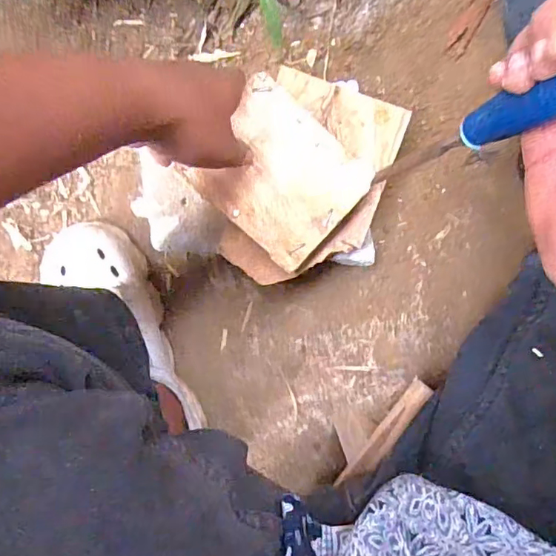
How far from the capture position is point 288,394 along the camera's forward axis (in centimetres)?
59.6

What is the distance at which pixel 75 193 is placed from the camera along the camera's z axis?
0.55 m

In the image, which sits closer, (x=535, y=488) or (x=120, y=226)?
(x=535, y=488)

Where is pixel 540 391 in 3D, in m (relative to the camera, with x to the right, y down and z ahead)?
(0.175, 0.076, 0.354)

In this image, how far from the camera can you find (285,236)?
43.4cm

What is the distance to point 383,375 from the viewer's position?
0.60 metres

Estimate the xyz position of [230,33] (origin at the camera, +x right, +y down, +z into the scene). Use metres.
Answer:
(-0.048, -0.249, 0.543)

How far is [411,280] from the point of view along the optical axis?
22.94 inches

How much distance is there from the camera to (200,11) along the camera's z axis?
0.55m

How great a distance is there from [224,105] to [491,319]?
0.25m

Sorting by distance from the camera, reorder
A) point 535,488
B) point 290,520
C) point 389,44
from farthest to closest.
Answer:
point 389,44 → point 535,488 → point 290,520

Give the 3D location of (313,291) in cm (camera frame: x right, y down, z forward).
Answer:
(4.0, 1.5, 58.6)

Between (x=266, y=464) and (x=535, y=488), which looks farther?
(x=266, y=464)

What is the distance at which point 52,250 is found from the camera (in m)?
0.51

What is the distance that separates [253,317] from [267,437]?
14.0 centimetres

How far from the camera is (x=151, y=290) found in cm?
54.5

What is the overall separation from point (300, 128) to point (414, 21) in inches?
7.36

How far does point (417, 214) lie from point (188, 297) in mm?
260

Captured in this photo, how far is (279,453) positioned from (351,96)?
1.281 feet

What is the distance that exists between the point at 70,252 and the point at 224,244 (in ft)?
0.51

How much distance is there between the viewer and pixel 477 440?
1.196 feet

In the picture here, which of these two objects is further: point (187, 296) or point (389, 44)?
point (187, 296)

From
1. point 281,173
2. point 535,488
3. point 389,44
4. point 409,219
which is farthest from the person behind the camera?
point 409,219
